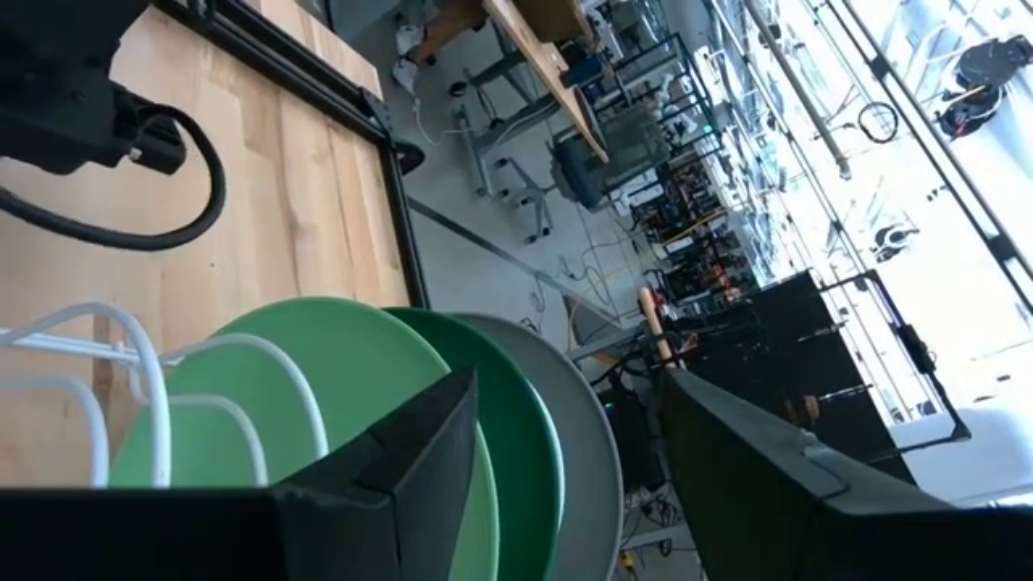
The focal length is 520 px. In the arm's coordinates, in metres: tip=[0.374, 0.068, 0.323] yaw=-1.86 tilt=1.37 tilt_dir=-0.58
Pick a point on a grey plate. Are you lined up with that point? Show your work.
Grey plate: pixel (593, 509)
Going straight down, the gripper lands: below the picture
Gap right in the picture ≈ 0.223 m
Gap up in the picture ≈ 0.095 m
Picture right, in the arm's axes = (cos(yaw), sin(yaw)) = (cos(-1.86), sin(-1.86)) = (-0.285, -0.958)
Picture up, in the arm's axes = (-sin(yaw), cos(yaw)) = (0.958, -0.285)
Move = gap right · picture right + gap up · picture up = 0.223 · (-0.285, -0.958) + 0.095 · (0.958, -0.285) = (0.027, -0.241) m
New position = tip + move = (0.374, 0.068) + (0.027, -0.241) = (0.401, -0.173) m
Distance to move = √(0.027² + (-0.241)²) = 0.243 m
Lined up (within 0.02 m)? 0.243 ≥ 0.02, so no
